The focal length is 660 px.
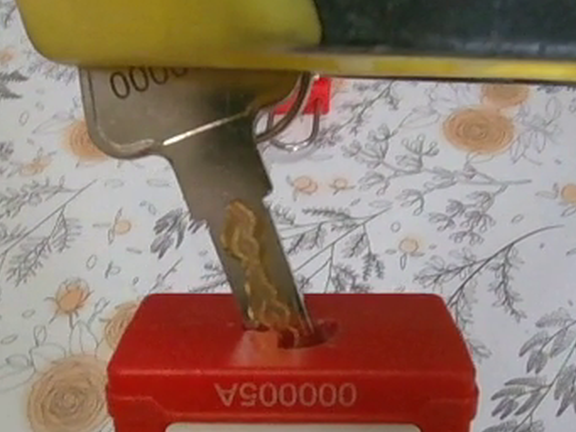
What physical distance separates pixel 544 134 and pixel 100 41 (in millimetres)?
358

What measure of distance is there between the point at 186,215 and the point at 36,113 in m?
0.138

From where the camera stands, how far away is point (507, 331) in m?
0.293

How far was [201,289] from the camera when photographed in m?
0.317

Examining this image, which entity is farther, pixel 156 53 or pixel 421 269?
pixel 421 269

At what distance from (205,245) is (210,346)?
26.7 cm

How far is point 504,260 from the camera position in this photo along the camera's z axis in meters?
0.319

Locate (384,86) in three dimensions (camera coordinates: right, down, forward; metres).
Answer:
(0.059, -0.079, 0.413)

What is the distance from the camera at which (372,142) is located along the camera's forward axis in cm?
38.0

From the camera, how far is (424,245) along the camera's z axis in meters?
0.328

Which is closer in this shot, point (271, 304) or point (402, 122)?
point (271, 304)

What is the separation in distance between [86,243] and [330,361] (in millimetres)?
294

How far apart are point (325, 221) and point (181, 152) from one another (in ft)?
0.902

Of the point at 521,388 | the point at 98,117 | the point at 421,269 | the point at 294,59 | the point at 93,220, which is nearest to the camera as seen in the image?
the point at 294,59

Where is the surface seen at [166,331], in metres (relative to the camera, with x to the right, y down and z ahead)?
(-0.014, 0.013, 0.073)

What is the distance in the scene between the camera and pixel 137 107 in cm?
6.8

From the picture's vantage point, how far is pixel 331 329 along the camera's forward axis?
0.238 feet

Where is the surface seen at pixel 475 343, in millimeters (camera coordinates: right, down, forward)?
(83, 57, 290)

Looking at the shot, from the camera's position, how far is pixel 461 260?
32.0cm

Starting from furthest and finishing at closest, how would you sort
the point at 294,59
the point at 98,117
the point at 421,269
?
the point at 421,269 → the point at 98,117 → the point at 294,59

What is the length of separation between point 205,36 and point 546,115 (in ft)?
1.232

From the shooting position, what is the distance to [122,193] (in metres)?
0.363
